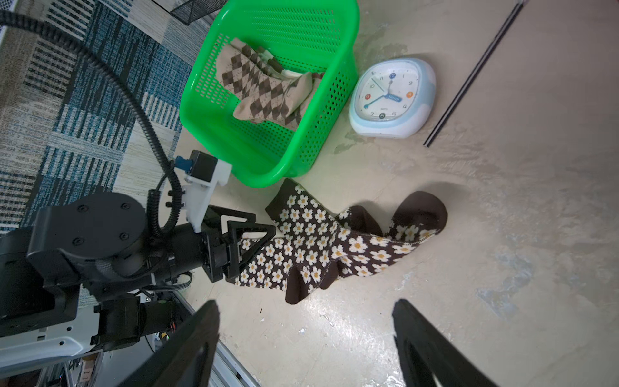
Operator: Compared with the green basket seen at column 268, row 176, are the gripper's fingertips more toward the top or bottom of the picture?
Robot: bottom
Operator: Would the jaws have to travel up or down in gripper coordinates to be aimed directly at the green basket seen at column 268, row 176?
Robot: down
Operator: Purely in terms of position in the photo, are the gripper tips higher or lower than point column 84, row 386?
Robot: higher
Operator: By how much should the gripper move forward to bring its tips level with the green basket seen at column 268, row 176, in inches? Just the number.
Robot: 7.8
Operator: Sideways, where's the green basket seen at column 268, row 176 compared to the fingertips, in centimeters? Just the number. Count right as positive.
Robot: -5.1
